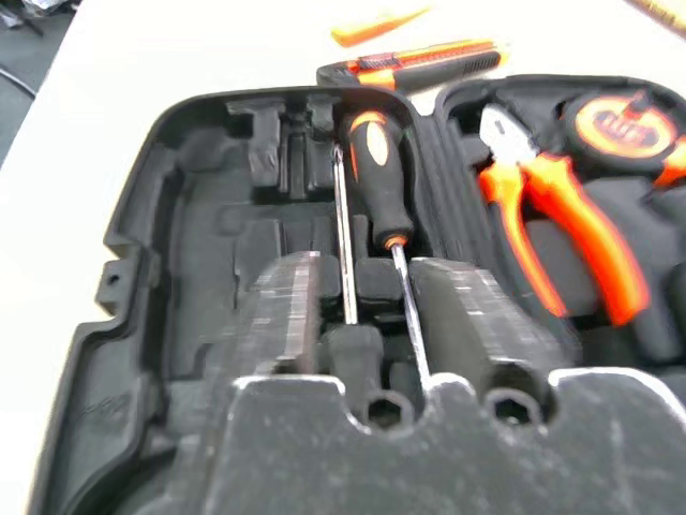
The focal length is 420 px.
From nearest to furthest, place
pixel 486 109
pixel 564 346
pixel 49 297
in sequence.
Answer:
pixel 564 346 → pixel 49 297 → pixel 486 109

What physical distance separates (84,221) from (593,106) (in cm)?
27.1

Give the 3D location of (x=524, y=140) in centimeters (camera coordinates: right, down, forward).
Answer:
(9.3, -5.7, 21.5)

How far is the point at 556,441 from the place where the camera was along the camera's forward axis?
51 mm

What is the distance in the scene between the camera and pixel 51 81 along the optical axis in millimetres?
288

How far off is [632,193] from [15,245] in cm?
29.3

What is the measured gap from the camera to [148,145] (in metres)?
0.202

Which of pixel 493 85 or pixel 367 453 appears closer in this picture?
pixel 367 453

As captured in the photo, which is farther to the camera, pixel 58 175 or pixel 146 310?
pixel 58 175

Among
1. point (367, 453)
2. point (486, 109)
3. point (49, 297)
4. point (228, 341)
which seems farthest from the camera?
point (486, 109)

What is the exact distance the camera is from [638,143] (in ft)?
0.679

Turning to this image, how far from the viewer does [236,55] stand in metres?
0.306

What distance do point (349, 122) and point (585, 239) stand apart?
0.418 feet

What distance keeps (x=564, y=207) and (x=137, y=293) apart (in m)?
0.180

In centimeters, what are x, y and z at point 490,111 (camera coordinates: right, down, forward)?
(8.1, -7.7, 23.1)

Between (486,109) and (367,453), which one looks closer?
(367,453)

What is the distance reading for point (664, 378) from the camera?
14.2cm

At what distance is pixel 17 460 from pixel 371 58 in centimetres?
27.5

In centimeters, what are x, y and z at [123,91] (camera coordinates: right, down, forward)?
(-14.5, -10.7, 28.0)

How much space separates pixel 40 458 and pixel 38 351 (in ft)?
0.217

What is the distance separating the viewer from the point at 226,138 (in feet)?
0.757

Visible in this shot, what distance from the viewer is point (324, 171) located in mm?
207

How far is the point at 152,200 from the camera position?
0.187m
